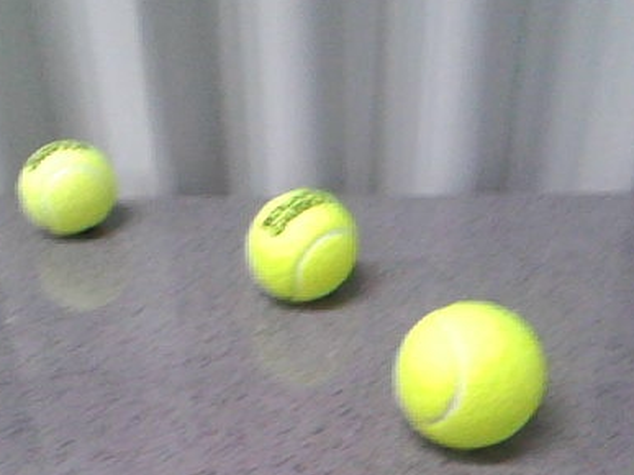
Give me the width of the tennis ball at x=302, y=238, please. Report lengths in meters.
It measures about 0.067 m.
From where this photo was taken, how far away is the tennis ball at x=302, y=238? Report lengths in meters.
I'd estimate 0.470 m.
